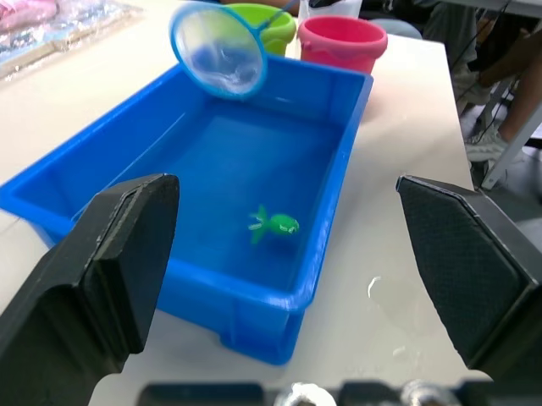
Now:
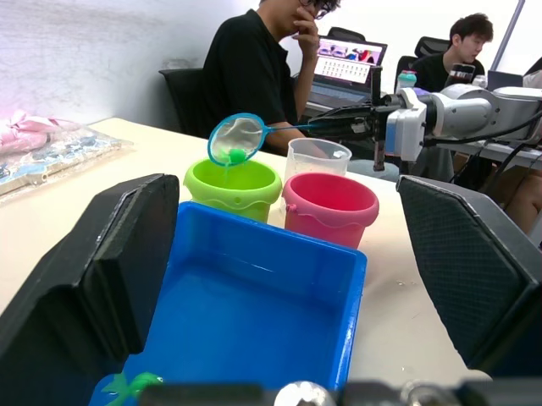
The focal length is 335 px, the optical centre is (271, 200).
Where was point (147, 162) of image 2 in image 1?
[160, 28]
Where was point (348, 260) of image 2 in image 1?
[357, 82]
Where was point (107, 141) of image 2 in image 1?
[116, 7]
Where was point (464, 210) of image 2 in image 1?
on the gripper
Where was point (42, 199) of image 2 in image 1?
[72, 63]
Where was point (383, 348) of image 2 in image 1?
[385, 160]
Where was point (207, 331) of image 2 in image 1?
[239, 148]
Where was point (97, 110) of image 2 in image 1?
out of view
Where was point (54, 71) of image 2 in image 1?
out of view
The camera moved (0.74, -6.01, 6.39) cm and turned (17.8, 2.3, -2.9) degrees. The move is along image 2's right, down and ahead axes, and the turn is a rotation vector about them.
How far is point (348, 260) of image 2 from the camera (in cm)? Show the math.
Same point in image 1: (357, 82)
Lens distortion: small
With the camera's turn undone = (357, 82) rotated by (-17.8, -2.3, 2.9) degrees = (341, 195)
Parallax in y = 195 - 260 = -65 px
Pixels from centre = 195 - 200 = -5 px
Depth = (focal length * move down - pixels from centre * move ahead) / parallax = (335 * (-6.01) - (-5) * 6.39) / (-65) = (-2013.35 - (-31.95)) / (-65) = -1981.4 / (-65) = 30.5 cm
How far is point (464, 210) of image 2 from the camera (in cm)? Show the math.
Same point in image 1: it moves with the camera, so can't triangulate
Depth by eye: about 6.9 cm
